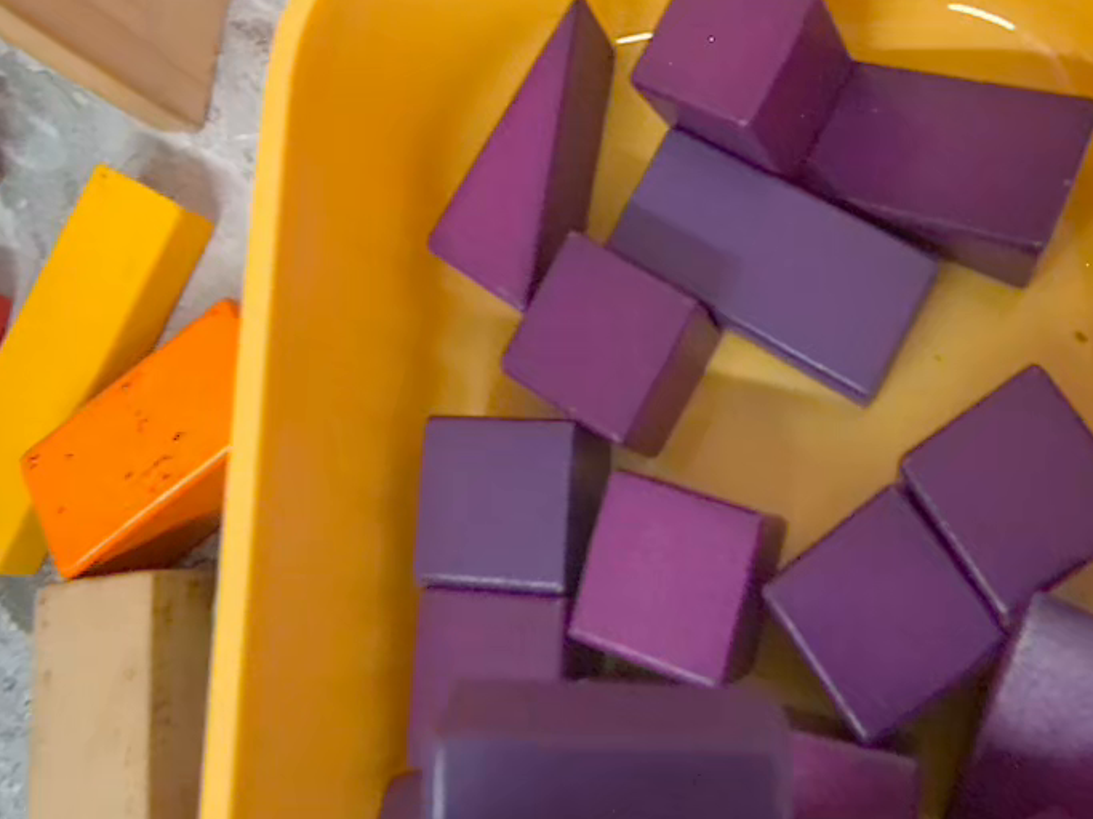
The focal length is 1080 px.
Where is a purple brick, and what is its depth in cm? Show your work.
Position in the image: (807, 282)
Edges: (635, 190), (906, 334)
Span in the image = √((906 - 635)² + (334 - 190)²) = 307 px
Actual span ≈ 6.0 cm
Depth = focal length · actual span / span in the image = 1080 · 6.0 / 307 = 21.1 cm
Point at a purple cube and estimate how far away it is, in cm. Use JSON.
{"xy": [605, 795], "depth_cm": 8.6}
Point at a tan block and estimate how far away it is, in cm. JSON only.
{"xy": [125, 629], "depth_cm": 22.0}
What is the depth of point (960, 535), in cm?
18.0
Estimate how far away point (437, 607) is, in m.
0.20
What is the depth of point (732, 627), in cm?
18.5
